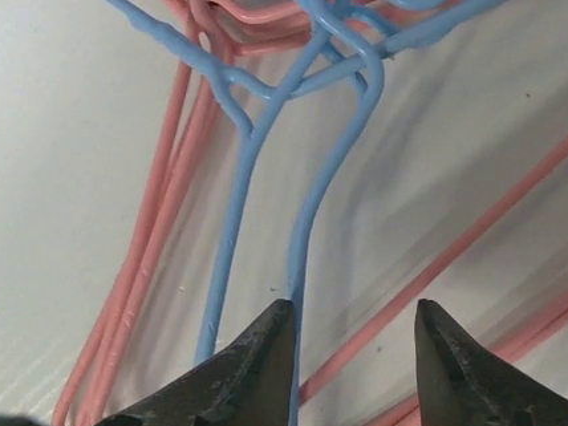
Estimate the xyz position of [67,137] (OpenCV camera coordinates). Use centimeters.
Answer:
(-7.2, -2.5, 20.6)

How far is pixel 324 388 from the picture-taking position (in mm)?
172

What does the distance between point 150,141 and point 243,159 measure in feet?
0.11

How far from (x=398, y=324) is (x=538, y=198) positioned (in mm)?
53

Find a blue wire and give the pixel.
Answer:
[299, 244]

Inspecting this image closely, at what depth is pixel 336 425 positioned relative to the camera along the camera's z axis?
170 mm

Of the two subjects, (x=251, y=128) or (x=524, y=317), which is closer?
(x=524, y=317)

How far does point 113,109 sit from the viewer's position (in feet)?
0.65

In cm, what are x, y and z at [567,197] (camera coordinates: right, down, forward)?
(7.6, -0.5, 14.6)

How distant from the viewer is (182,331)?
0.624 feet

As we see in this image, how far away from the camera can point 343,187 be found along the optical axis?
170 millimetres

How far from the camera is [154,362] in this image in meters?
0.19

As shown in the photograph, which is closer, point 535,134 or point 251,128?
point 535,134

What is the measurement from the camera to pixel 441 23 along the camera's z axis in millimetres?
154

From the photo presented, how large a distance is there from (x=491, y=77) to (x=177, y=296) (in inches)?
4.64

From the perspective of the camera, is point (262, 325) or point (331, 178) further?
point (331, 178)

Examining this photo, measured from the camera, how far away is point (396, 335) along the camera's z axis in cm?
16.4

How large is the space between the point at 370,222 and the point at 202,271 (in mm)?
58
